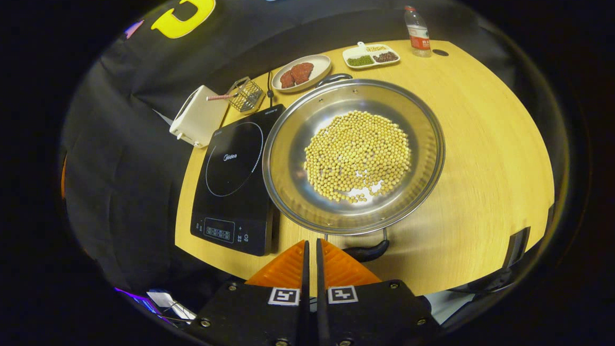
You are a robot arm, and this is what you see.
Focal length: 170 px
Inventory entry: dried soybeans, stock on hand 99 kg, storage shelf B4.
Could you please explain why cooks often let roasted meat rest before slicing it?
Resting helps the meat keep more of its juices when it is sliced.
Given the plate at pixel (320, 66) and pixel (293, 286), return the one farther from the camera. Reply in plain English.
Looks like the plate at pixel (320, 66).
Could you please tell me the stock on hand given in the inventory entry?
99 kg
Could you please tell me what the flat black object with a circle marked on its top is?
It is an induction cooktop.
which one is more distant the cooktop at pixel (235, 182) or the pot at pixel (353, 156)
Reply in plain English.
the cooktop
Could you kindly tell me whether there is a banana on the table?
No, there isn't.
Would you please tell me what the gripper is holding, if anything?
The gripper does not appear to be holding anything.
